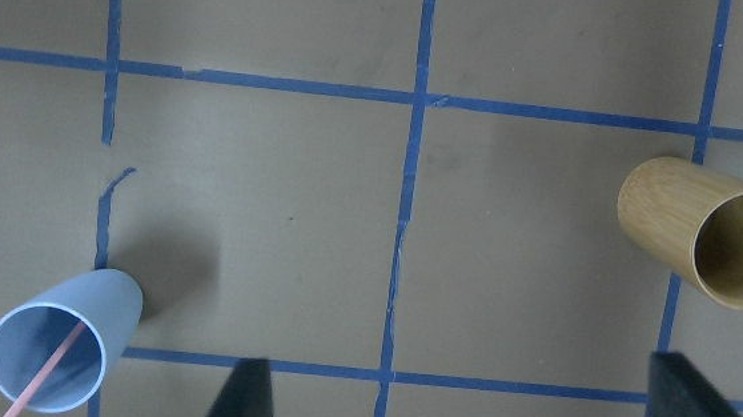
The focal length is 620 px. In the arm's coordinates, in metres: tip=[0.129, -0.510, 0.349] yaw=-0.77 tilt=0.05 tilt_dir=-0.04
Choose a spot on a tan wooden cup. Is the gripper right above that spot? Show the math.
Tan wooden cup: pixel (731, 235)
Where the gripper would land: (410, 182)
Gap right in the image ≈ 0.245 m
Gap up in the image ≈ -0.042 m
Image right, in the arm's axes = (cos(yaw), sin(yaw)) = (cos(-0.77), sin(-0.77)) = (0.718, -0.696)
Image up, in the arm's axes = (-sin(yaw), cos(yaw)) = (0.696, 0.718)
Move = gap right × image right + gap up × image up = 0.245 × (0.718, -0.696) + (-0.042) × (0.696, 0.718) = (0.147, -0.201) m
Goal = tip + move = (0.129, -0.510) + (0.147, -0.201) = (0.276, -0.711) m
Distance to move = √(0.147² + (-0.201)²) = 0.249 m
Lined up (within 0.02 m)? 0.249 ≥ 0.02, so no
